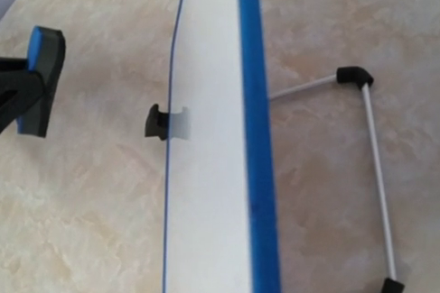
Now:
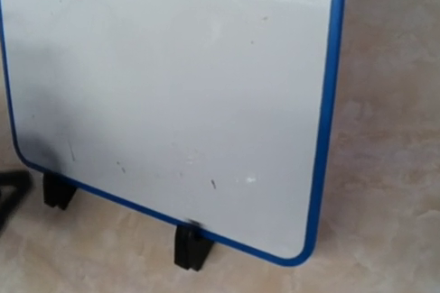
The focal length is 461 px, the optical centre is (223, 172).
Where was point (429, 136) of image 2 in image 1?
out of view
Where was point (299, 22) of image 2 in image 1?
out of view
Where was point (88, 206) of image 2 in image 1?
hidden
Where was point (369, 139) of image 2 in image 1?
out of view
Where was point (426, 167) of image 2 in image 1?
out of view
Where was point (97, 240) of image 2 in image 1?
hidden
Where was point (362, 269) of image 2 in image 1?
out of view
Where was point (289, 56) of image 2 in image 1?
out of view
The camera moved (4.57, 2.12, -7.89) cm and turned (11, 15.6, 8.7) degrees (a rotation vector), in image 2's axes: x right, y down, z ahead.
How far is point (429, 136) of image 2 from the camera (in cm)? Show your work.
Same point in image 1: out of view, so can't triangulate
Estimated depth ≈ 31.3 cm
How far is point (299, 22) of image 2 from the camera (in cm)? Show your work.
Same point in image 1: out of view, so can't triangulate
Estimated depth ≈ 22.5 cm
